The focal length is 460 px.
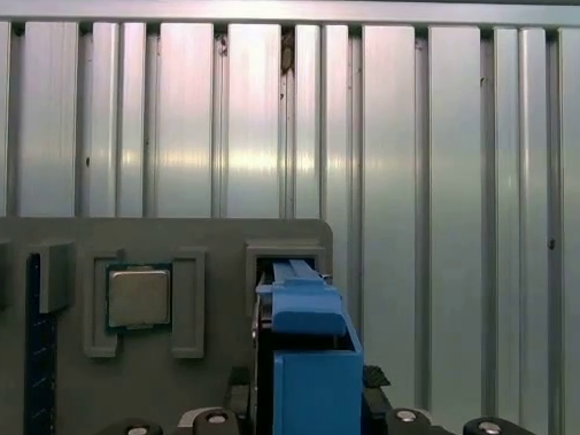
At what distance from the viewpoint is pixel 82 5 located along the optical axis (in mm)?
262

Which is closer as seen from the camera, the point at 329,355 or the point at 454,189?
the point at 329,355

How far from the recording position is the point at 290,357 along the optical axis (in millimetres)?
107

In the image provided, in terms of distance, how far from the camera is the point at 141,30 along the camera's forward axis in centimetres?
26.5

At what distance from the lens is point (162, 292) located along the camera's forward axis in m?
0.247

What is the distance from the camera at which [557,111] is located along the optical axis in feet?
0.916

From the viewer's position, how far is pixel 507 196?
0.904ft

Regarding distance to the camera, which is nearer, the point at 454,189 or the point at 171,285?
the point at 171,285

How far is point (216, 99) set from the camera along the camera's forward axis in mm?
269

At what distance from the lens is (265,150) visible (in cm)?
26.8

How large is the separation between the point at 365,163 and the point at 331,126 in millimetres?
30

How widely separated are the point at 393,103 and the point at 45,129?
0.678ft

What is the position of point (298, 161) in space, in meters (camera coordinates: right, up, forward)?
(0.005, 0.033, 0.268)

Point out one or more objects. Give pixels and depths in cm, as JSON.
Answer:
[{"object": "small square chip", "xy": [138, 297], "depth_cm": 24.4}, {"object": "blue carrier", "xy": [309, 377], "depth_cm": 10.8}]

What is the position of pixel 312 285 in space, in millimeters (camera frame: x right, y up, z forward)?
(6, -19, 126)

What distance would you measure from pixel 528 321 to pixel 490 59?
0.526 ft

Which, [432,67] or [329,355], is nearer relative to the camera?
[329,355]

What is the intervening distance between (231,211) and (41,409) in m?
0.147
